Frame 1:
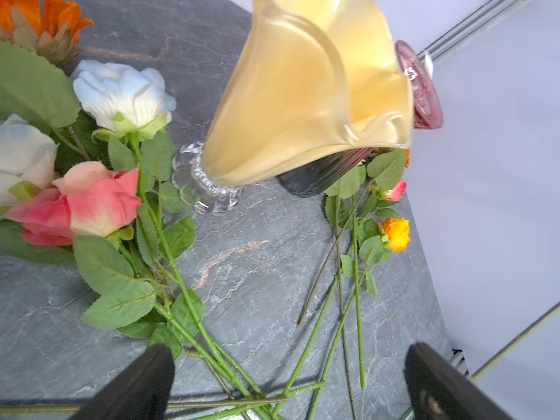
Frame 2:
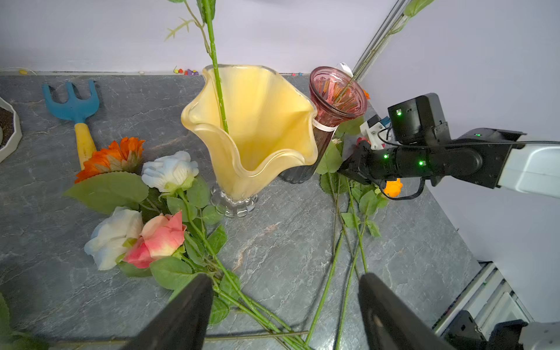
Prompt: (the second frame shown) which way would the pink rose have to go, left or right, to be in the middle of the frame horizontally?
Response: right

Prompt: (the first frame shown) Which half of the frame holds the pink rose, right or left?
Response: left

